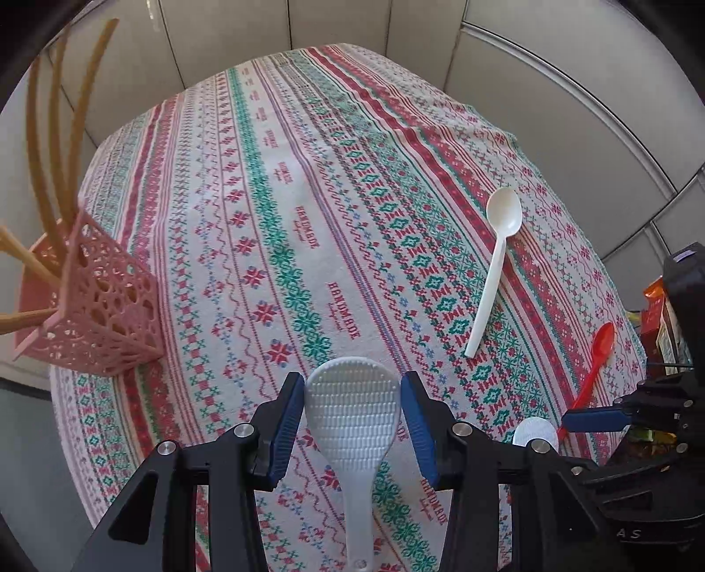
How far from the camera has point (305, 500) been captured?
13.6 centimetres

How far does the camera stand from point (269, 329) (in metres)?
0.171

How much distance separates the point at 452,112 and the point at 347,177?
22.0 centimetres

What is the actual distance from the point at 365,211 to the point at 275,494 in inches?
8.39

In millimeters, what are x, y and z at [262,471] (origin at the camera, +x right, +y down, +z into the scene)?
(-26, 46, 63)

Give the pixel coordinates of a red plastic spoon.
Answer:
(595,361)

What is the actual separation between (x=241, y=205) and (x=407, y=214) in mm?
138

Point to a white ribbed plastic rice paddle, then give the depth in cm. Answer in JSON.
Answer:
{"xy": [353, 423], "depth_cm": 11.2}

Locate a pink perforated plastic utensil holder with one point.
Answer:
[102, 308]

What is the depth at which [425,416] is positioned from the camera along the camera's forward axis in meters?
0.087

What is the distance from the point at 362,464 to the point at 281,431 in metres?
0.049

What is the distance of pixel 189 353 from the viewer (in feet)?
0.526

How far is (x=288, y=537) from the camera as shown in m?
0.125

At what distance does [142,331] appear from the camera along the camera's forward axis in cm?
14.0

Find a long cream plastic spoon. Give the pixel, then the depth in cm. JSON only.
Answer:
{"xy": [494, 269], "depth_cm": 18.1}

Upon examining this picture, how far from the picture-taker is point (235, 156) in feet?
0.768

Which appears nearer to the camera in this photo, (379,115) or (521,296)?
(521,296)

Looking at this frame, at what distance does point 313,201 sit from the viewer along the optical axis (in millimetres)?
207

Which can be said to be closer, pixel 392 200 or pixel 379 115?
pixel 392 200

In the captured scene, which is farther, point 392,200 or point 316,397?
point 392,200

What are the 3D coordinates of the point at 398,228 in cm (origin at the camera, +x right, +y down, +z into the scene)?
(3.4, -6.2, 20.1)
